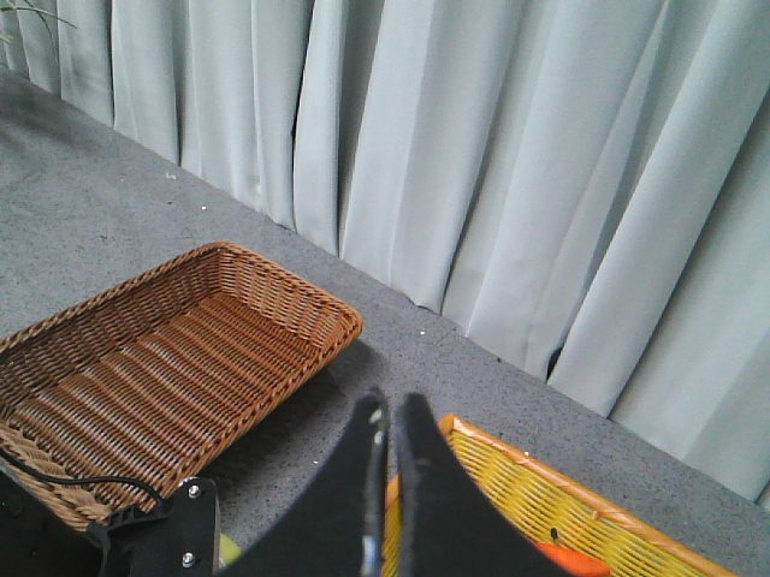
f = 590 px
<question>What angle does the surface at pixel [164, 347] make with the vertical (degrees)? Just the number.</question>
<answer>89</answer>
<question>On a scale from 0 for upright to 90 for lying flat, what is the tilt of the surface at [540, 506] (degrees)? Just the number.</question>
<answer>27</answer>
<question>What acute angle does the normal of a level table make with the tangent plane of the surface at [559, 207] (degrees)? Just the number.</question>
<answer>3</answer>
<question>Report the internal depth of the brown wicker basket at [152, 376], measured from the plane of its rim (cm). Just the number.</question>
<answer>5.5</answer>
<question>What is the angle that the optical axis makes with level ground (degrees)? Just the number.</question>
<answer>37</answer>
